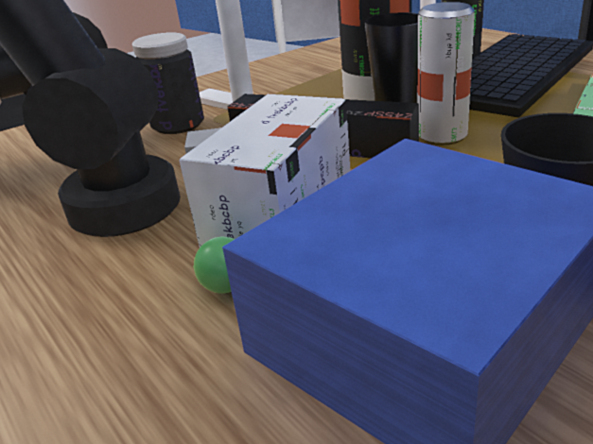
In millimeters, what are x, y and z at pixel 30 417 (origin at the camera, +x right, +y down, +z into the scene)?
(-150, 110, 334)

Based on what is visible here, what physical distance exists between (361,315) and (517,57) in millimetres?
643

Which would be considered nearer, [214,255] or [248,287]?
[248,287]

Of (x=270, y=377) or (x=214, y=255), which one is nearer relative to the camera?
(x=270, y=377)

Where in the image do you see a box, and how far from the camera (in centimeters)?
(427, 292), 26.3 centimeters

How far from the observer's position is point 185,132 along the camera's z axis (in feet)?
2.259

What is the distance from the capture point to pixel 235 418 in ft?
1.034

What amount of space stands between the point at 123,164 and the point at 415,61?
318 mm

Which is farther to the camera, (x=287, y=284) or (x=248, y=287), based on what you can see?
(x=248, y=287)

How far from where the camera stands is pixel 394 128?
0.550m

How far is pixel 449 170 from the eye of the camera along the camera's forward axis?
0.366m

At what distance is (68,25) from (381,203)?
28.4cm

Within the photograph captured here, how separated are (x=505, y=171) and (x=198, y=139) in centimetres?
30.5

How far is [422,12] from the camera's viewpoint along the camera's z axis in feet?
1.758

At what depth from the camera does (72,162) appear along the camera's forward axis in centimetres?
46.9

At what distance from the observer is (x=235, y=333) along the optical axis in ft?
1.228

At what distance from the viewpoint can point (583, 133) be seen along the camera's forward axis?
428 mm

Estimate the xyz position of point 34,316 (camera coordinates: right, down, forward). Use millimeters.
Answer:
(-183, 66, 413)
